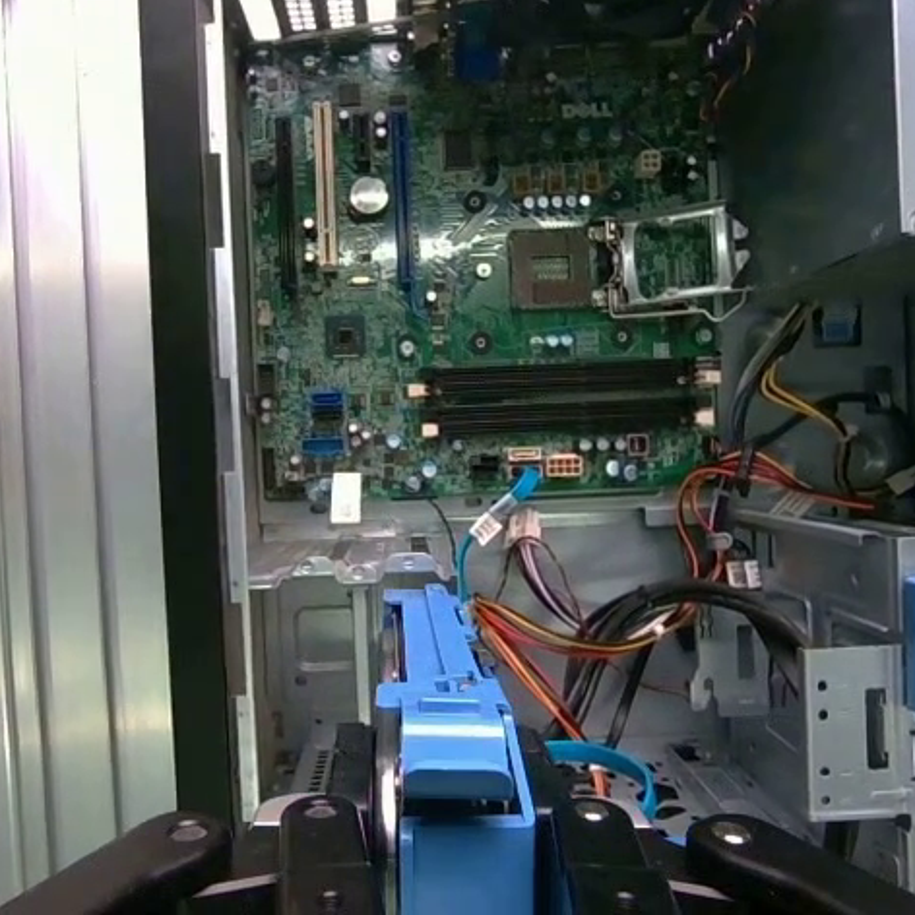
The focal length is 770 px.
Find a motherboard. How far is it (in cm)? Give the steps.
Position in the image: (456, 338)
Edge pixels: (478, 53), (486, 489)
Apparent size = √((486 - 478)² + (489 - 53)²) = 436 px
Actual size ≈ 22.8 cm
Depth = focal length · actual size / apparent size = 770 · 22.8 / 436 = 40.3 cm
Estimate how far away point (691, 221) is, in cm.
39.9
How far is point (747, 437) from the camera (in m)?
0.41
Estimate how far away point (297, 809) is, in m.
0.11
